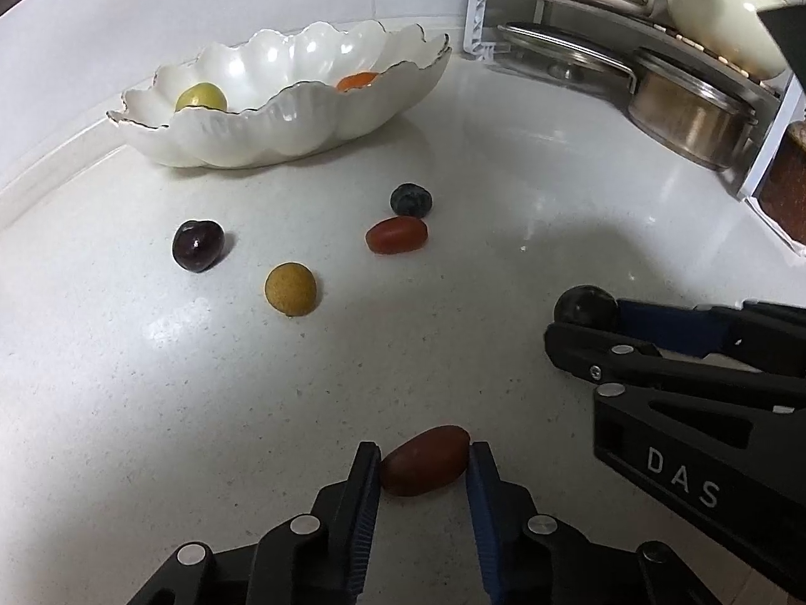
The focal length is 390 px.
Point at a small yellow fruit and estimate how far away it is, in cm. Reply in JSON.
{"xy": [289, 289], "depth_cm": 14.9}
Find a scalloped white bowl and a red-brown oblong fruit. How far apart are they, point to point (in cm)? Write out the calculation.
Scalloped white bowl: at (279, 81), depth: about 31.0 cm
Red-brown oblong fruit: at (432, 459), depth: about 11.5 cm
Gap across the image: about 35.6 cm
Depth gap = 31.0 - 11.5 = 19.5 cm
Distance = sqrt(gap across the image^2 + depth gap^2) = sqrt(35.6^2 + 19.5^2) = 40.6 cm
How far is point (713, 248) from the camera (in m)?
0.218
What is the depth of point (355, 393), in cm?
14.3
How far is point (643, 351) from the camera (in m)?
0.105
